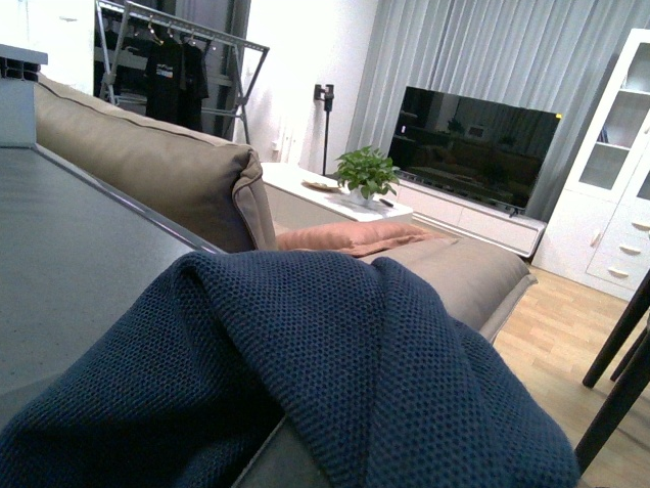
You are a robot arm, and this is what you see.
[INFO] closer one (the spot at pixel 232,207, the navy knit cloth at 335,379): the navy knit cloth at 335,379
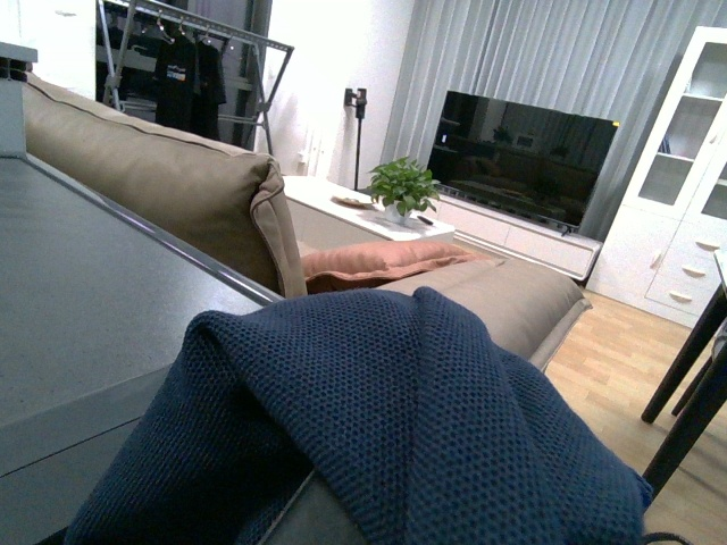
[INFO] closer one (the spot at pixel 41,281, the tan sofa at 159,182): the spot at pixel 41,281
